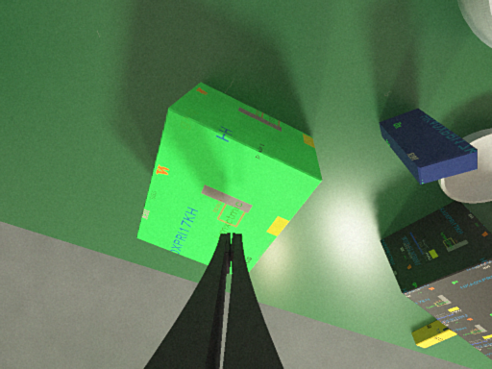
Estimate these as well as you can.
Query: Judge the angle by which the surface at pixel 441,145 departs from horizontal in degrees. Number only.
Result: 90
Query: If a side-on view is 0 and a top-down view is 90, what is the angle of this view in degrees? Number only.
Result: 54
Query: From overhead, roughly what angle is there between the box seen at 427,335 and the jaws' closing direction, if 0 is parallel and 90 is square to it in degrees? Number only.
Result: 66
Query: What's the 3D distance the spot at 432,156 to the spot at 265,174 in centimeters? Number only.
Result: 8.8
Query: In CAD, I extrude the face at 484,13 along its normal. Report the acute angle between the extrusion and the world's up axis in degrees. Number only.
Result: 89
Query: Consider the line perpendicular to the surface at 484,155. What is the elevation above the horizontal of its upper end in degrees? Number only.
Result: 90
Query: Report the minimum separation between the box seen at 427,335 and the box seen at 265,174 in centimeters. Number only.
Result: 26.9
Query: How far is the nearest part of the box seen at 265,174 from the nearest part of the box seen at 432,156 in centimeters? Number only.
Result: 4.7
